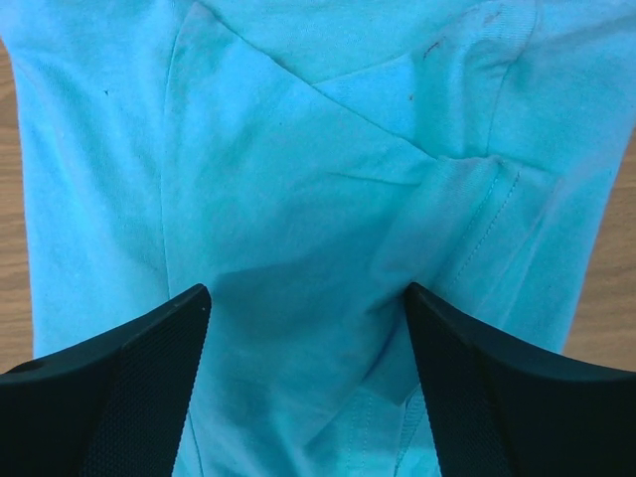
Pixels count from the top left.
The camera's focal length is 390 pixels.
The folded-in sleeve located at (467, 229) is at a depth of 14 centimetres.
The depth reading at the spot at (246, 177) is 15 centimetres.
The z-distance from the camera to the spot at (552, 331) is 14 centimetres.
